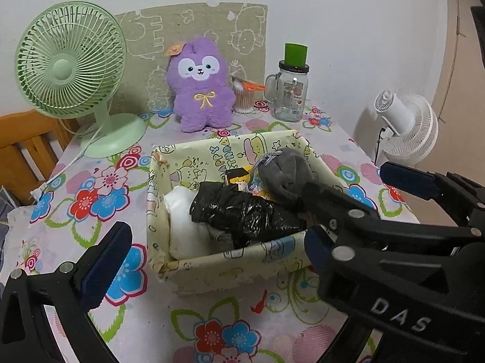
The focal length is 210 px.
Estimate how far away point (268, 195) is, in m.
0.210
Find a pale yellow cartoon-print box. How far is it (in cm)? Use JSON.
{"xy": [190, 163], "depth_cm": 26.3}
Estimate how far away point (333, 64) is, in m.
0.531
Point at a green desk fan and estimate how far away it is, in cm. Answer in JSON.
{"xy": [70, 55], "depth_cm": 22.5}
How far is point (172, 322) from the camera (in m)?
0.174
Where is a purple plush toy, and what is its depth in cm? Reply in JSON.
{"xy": [196, 75], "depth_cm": 41.1}
